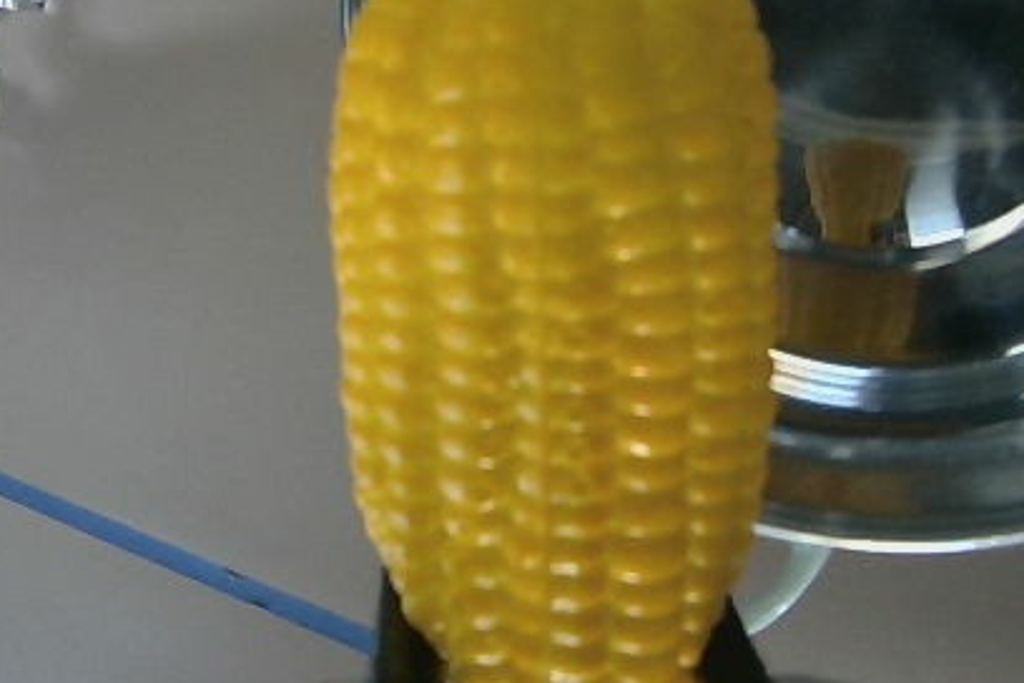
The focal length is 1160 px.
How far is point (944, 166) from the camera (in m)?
0.31
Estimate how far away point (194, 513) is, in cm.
45.2
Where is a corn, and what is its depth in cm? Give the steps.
Location: (558, 184)
Opposite edges: (345, 372), (769, 372)
Size in the image = 769 − 345 = 424 px
Real size ≈ 4.6 cm
Distance from the camera = focal length × real size ÷ size in the image = 1160 × 4.6 ÷ 424 = 12.6 cm
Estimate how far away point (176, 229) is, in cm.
45.4
